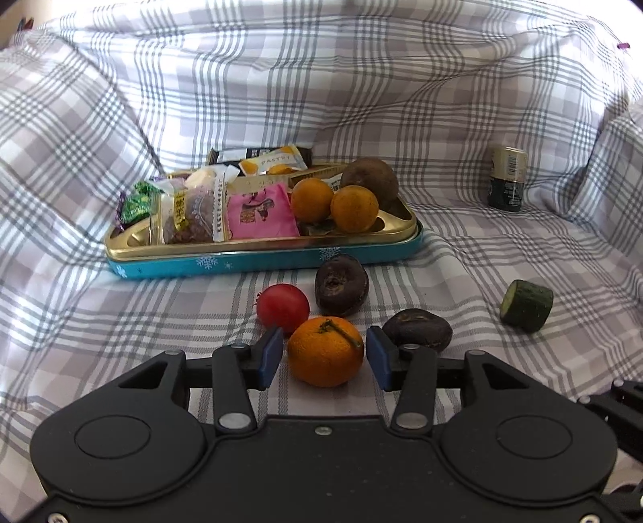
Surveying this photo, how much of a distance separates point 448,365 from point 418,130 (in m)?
0.369

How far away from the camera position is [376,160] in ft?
0.928

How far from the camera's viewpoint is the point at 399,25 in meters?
0.307

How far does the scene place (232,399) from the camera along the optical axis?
6.8 cm

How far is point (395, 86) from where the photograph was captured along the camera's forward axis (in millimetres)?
318

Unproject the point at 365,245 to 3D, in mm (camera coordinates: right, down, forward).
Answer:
(32, -14, 236)

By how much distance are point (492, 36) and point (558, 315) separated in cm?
38.8

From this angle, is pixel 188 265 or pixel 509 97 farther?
pixel 509 97

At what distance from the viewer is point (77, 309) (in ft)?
0.623

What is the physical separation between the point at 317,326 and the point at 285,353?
3.3 cm

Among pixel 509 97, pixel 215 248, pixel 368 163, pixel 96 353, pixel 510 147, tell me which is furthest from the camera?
pixel 510 147

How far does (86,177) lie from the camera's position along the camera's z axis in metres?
0.251

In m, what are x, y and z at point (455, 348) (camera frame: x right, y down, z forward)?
(0.085, 0.055, 0.176)

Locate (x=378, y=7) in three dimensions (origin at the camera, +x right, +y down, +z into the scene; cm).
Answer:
(6.9, -32.7, 27.6)

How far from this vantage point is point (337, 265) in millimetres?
208

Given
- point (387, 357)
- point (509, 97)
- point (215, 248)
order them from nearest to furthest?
point (387, 357) → point (215, 248) → point (509, 97)

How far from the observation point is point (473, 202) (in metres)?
0.394

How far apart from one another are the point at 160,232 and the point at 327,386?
0.605ft

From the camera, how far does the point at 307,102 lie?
332 mm

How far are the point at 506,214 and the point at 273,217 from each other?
0.314 m

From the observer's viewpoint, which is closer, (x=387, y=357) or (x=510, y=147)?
(x=387, y=357)

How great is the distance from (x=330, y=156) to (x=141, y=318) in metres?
0.321

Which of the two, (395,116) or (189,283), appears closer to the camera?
(189,283)
